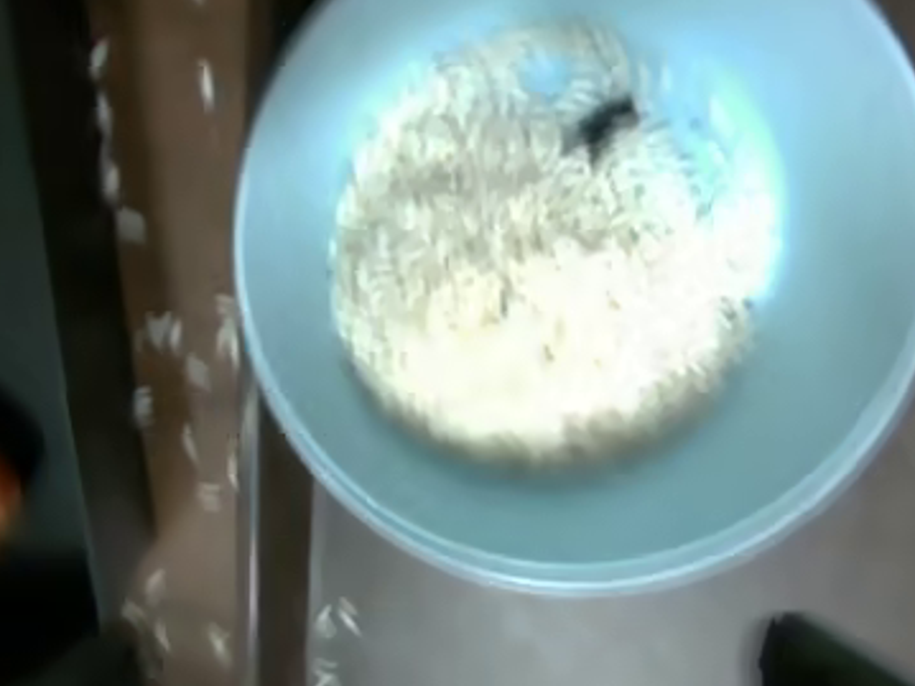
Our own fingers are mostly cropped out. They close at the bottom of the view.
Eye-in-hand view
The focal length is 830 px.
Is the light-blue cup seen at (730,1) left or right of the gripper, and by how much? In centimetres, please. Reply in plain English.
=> The lateral shift required before the jaws line up with the light-blue cup seen at (730,1) is 5.0 cm to the right.
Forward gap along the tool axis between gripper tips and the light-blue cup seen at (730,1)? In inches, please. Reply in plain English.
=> Depth-wise, along the approach, the light-blue cup seen at (730,1) lies in front of the fingers by 3.6 in.
